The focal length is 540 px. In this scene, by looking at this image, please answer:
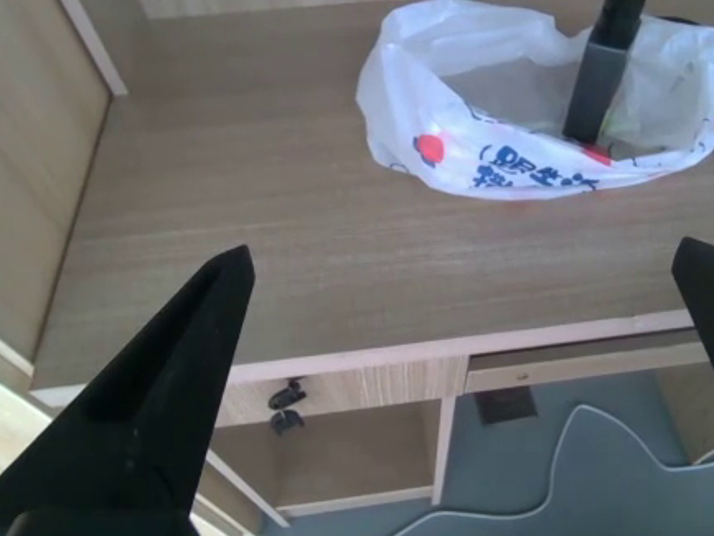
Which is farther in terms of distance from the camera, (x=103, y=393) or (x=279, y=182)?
(x=279, y=182)

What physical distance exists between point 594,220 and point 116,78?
1.544 ft

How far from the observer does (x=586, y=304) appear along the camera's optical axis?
0.398 metres

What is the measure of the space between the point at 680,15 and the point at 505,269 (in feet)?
1.525

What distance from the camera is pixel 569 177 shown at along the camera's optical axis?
404 mm

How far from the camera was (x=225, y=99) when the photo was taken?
561 millimetres

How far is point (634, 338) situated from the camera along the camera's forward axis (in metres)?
0.440

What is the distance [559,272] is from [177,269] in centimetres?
30.2

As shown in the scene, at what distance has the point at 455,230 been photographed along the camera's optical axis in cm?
44.7

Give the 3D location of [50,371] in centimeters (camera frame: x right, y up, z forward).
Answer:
(-21.4, -7.4, 39.9)

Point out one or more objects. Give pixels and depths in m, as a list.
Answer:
- shopping bag (444,126): 0.402 m

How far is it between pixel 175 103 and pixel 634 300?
0.463m

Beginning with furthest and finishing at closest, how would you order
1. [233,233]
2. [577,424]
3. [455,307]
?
1. [577,424]
2. [233,233]
3. [455,307]

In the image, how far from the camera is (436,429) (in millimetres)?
685

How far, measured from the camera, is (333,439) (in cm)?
91.6

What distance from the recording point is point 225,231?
18.15 inches

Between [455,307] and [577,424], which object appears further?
[577,424]

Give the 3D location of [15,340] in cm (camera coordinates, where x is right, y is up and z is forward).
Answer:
(-23.2, -5.0, 39.2)
